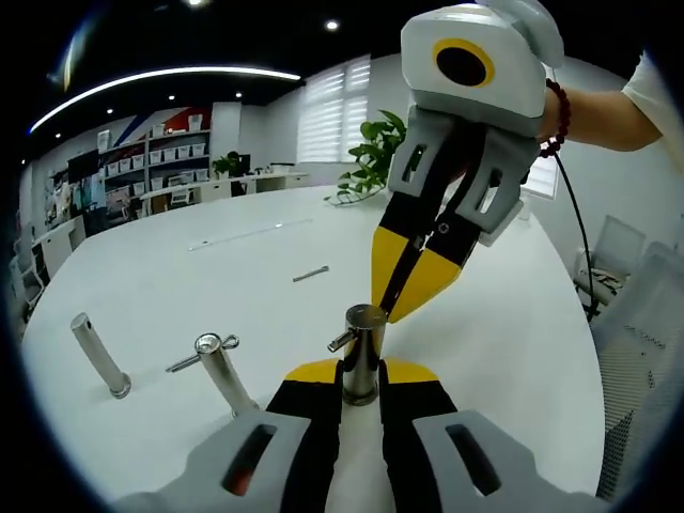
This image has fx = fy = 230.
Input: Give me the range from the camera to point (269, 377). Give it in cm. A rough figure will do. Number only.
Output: 13
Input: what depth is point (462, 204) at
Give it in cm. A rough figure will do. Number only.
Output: 10
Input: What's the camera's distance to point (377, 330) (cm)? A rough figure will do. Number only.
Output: 10
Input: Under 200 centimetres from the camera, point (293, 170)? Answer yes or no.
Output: no
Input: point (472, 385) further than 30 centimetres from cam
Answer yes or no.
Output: no
